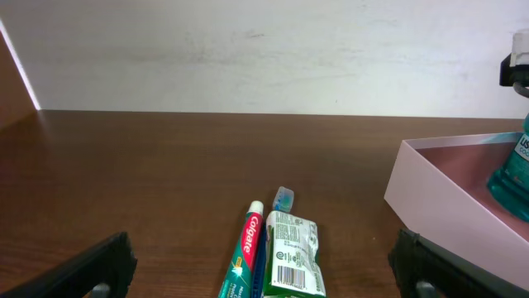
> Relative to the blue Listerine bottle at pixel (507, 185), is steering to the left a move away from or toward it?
away from
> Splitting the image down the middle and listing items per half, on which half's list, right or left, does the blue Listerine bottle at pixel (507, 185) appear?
right
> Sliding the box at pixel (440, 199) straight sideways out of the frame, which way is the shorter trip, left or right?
right
